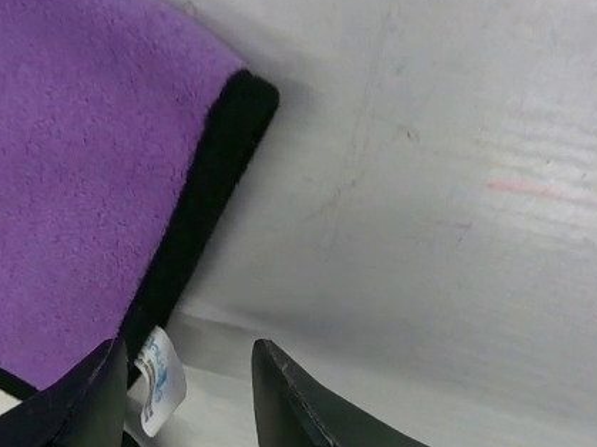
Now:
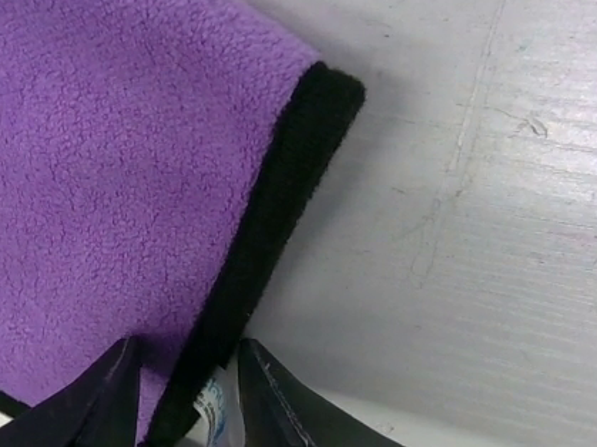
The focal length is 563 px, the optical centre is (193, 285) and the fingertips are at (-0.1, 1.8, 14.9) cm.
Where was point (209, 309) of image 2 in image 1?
[151, 273]
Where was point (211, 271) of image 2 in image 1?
[154, 239]
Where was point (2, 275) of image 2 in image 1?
out of view
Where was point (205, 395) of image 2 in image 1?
[145, 352]
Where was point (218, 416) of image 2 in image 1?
[157, 372]
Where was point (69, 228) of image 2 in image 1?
[36, 198]
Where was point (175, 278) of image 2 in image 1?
[124, 244]
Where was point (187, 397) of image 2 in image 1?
[129, 356]
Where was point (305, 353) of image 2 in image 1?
[231, 312]
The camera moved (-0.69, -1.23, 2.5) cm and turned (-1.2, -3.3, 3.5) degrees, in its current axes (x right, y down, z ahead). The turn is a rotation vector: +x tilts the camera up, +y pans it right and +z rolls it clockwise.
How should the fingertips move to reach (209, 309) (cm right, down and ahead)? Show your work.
Same point in image 1: (151, 273)
Lens distortion: small
Without the rotation = (151, 273) rotated by (1.2, 3.3, -3.5) degrees = (182, 263)
Shift in y = 263 - 309 = -46 px
Pixels from centre = 263 - 285 = -22 px
Depth = (focal length * move down - pixels from centre * move ahead) / shift = (563 * (-1.23) - (-22) * 2.5) / (-46) = (-692.49 - (-55)) / (-46) = -637.49 / (-46) = 13.9 cm
Right of the camera = (x - centre x) * depth / focal length = (209 - 193) * 13.9 / 563 = 0.4 cm
Down from the camera = (y - centre y) * depth / focal length = (309 - 285) * 13.9 / 563 = 0.6 cm
Offset = (right, down, depth) - fingertips = (0.4, 0.6, 13.9) - (-0.1, 1.8, 14.9) = (0.5, -1.2, -1.0) cm
Is that point where the fingertips would close? maybe
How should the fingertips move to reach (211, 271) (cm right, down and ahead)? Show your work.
Same point in image 1: (154, 239)
Lens distortion: small
Without the rotation = (154, 239) rotated by (1.2, 3.3, -3.5) degrees = (183, 229)
Shift in y = 229 - 271 = -42 px
Pixels from centre = 229 - 285 = -56 px
Depth = (focal length * move down - pixels from centre * move ahead) / shift = (563 * (-1.23) - (-56) * 2.5) / (-42) = (-692.49 - (-140)) / (-42) = -552.49 / (-42) = 13.2 cm
Right of the camera = (x - centre x) * depth / focal length = (211 - 193) * 13.2 / 563 = 0.4 cm
Down from the camera = (y - centre y) * depth / focal length = (271 - 285) * 13.2 / 563 = -0.3 cm
Offset = (right, down, depth) - fingertips = (0.4, -0.3, 13.2) - (-0.1, 1.8, 14.9) = (0.5, -2.1, -1.7) cm
Is that point where the fingertips would close? no
